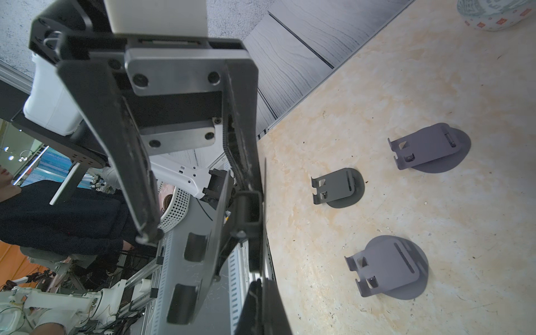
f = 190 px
I'd like the real length of the dark grey phone stand at (339,186), please.
A: 2.8 centimeters B: 1.5 centimeters C: 10.1 centimeters D: 5.3 centimeters
Answer:
C
How far from the camera would you say the dark grey phone stand at (339,186) is?
A: 23.6 centimeters B: 37.1 centimeters
Answer:
B
